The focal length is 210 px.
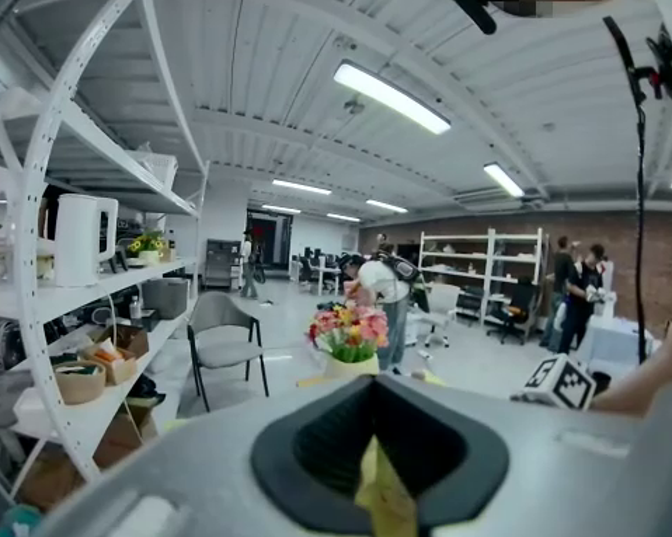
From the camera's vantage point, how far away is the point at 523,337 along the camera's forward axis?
270.0 centimetres

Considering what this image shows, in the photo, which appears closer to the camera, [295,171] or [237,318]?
[237,318]

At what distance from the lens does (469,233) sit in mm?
4388

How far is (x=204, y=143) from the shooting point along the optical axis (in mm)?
3166

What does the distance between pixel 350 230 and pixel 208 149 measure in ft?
11.852

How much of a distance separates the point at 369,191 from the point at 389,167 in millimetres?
1693

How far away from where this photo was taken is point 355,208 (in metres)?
5.152

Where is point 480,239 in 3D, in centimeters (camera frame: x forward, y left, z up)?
(395.5, -313.3, 66.5)

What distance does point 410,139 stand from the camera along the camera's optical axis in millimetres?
2640

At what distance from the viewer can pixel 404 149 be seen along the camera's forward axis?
2926mm

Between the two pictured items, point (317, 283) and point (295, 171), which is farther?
point (317, 283)

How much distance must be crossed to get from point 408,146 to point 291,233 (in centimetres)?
322.3

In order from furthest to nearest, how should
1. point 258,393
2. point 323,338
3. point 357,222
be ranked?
point 357,222 > point 258,393 > point 323,338

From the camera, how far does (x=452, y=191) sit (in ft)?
13.386

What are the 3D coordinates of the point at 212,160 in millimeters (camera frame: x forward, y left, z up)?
(3927, 2620, 2228)

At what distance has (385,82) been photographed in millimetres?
1311

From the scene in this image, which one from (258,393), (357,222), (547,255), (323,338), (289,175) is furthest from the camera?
(357,222)

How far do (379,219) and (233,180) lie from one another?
3.845m

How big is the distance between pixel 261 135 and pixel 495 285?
517.6 cm

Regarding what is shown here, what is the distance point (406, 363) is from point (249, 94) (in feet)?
11.958

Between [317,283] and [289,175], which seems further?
[317,283]

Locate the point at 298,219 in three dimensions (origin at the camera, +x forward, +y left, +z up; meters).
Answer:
(4.991, 0.911, 1.167)

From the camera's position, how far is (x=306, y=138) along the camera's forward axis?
9.285 ft
